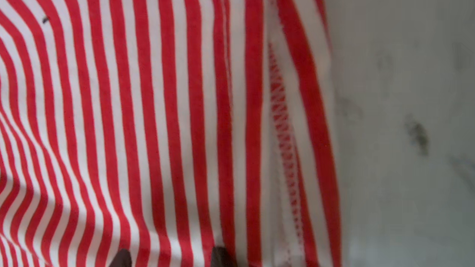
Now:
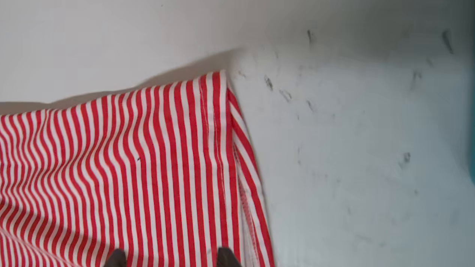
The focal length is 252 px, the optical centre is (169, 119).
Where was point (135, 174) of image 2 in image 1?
moved
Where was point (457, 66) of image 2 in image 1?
out of view
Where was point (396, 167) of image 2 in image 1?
out of view
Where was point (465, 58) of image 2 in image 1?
out of view
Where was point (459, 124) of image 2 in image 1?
out of view
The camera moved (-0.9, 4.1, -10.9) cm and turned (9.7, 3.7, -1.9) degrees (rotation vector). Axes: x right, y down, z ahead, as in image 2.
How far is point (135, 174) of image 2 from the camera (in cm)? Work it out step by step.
In image 1: it moved, so can't triangulate
Depth by eye ≈ 21.5 cm
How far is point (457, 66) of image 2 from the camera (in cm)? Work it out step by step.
In image 1: out of view, so can't triangulate
Depth by eye ≈ 14.3 cm
